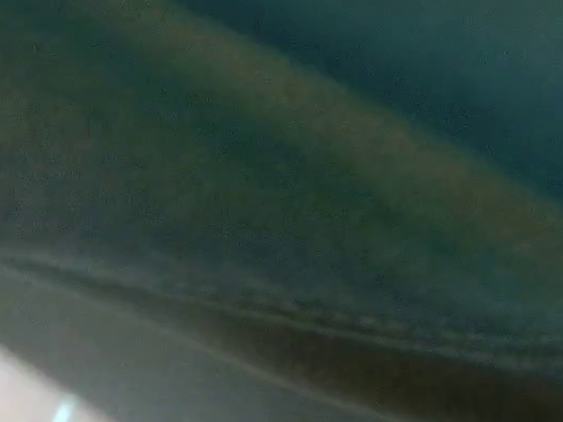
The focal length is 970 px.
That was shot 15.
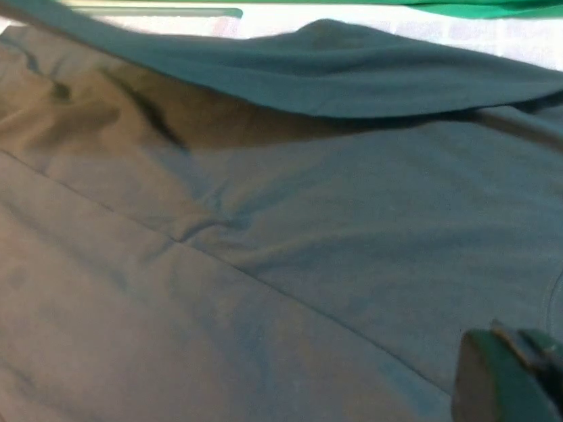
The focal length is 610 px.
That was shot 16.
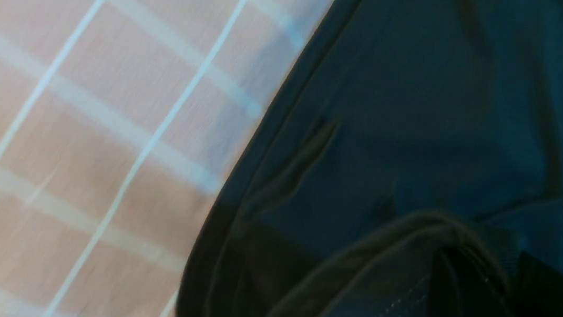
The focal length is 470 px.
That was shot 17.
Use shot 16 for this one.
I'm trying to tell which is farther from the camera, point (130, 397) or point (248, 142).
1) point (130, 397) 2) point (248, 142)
2
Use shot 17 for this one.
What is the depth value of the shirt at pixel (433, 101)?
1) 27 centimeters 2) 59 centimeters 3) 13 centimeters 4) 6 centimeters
1
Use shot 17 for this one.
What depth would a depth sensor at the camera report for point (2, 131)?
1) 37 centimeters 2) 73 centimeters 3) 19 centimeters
3
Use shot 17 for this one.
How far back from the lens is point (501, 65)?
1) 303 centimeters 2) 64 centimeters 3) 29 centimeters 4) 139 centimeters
3
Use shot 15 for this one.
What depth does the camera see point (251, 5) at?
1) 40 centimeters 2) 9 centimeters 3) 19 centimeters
3
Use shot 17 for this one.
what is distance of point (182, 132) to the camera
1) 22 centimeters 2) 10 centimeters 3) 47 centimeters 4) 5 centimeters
1
